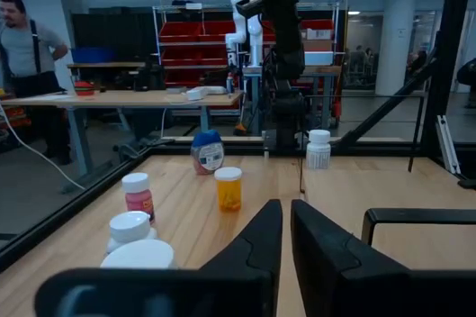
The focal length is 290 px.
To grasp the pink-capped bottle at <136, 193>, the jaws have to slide left.
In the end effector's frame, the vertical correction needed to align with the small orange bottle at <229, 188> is 14 cm down.
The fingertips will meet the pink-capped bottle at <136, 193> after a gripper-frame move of 20 cm to the left, 13 cm down and 30 cm forward.
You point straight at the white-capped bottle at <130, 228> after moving 15 cm to the left and 11 cm down.
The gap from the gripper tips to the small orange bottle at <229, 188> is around 38 cm.
